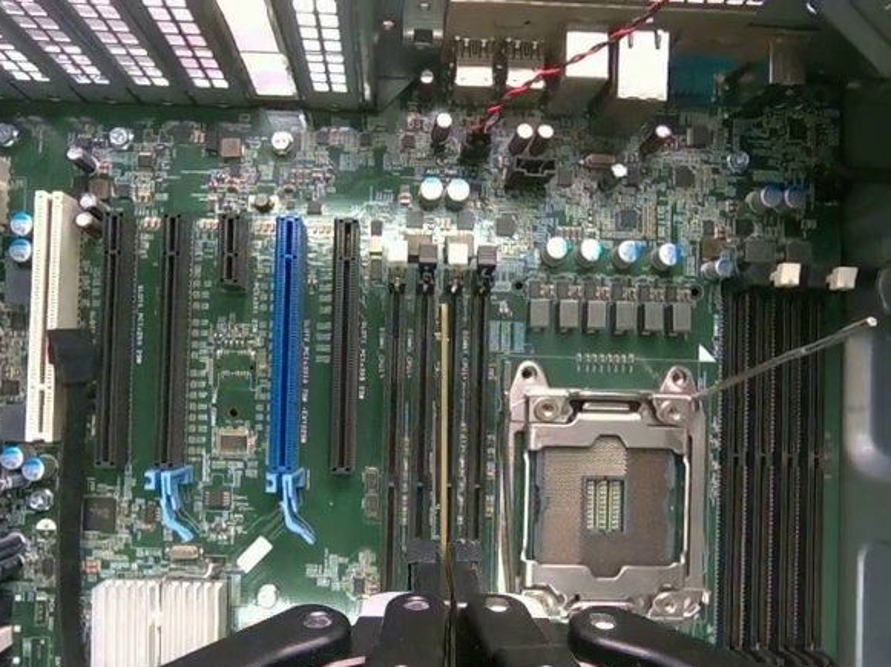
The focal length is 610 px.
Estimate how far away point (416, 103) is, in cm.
22.3
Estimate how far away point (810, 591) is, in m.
0.219
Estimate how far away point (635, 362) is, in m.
0.223
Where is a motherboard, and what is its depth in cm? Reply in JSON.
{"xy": [379, 336], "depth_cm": 22.1}
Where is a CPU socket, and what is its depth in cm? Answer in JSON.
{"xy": [603, 479], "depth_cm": 22.0}
